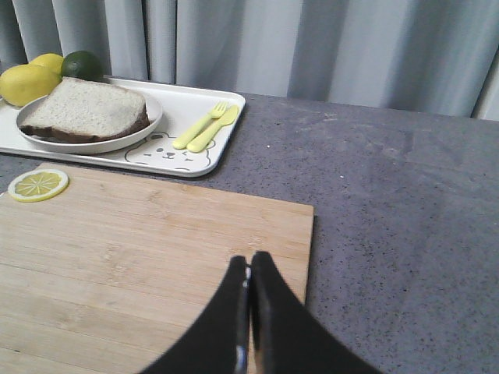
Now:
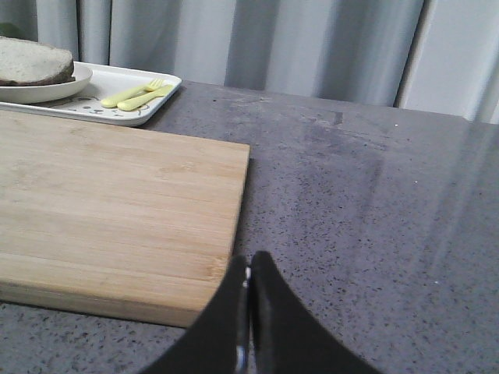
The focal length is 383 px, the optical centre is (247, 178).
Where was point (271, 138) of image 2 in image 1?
[335, 181]
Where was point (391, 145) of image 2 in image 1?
[464, 185]
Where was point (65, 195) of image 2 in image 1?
[151, 293]
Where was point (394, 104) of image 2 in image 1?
[473, 113]
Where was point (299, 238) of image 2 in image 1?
[361, 336]
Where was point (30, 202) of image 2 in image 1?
[123, 305]
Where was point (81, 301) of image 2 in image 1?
out of view
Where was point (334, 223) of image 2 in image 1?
[398, 314]
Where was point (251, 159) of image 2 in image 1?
[315, 218]
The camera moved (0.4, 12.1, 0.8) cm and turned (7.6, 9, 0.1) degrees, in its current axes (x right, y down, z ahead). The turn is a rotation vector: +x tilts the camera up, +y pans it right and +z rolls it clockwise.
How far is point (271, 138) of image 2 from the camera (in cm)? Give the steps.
Match in image 1: (335, 181)
Lens distortion: small
Without the rotation = (335, 181) rotated by (-7.6, -9, -0.1) degrees = (274, 231)
Shift in y = 231 − 138 = 93 px
Pixels from centre = 231 − 178 = 53 px
Depth = (focal length × move down − pixels from centre × move ahead) / shift = (383 × 12.1 − 53 × 0.8) / 93 = (4634.3 − 42.4) / 93 = 4591.9 / 93 = 49.4 cm
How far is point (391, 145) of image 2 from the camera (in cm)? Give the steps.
Match in image 1: (464, 185)
Lens distortion: small
Without the rotation = (464, 185) rotated by (-7.6, -9, -0.1) degrees = (392, 234)
Shift in y = 234 − 145 = 89 px
Pixels from centre = 234 − 178 = 56 px
Depth = (focal length × move down − pixels from centre × move ahead) / shift = (383 × 12.1 − 56 × 0.8) / 89 = (4634.3 − 44.8) / 89 = 4589.5 / 89 = 51.6 cm
